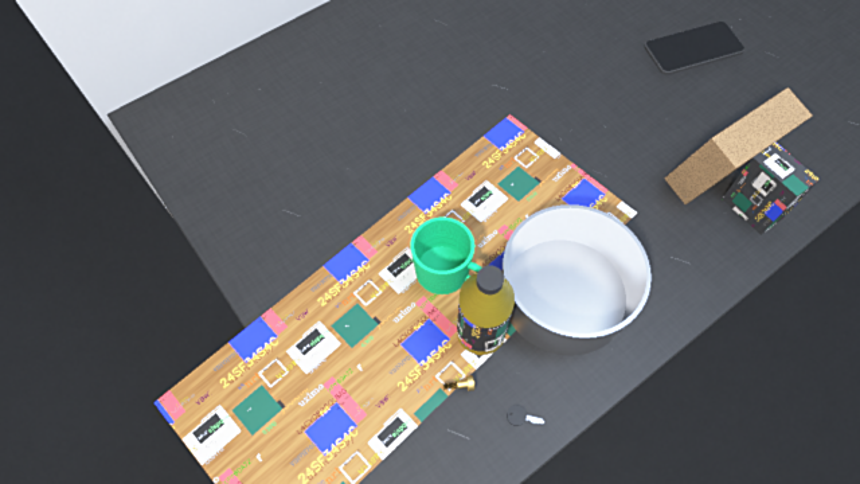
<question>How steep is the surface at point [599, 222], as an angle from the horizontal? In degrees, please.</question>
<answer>87 deg.</answer>
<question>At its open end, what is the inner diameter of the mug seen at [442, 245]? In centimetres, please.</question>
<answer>7.5 cm.</answer>
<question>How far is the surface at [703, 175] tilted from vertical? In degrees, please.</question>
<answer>0 deg.</answer>
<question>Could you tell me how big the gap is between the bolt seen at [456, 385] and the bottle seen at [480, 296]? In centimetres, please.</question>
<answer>3.2 cm.</answer>
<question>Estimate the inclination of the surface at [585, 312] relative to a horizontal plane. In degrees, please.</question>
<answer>0 deg.</answer>
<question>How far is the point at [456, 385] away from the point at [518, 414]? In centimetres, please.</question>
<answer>8.5 cm.</answer>
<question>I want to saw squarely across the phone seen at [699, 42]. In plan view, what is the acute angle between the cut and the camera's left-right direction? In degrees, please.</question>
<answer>72 deg.</answer>
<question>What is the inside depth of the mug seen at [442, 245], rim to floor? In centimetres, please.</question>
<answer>6.8 cm.</answer>
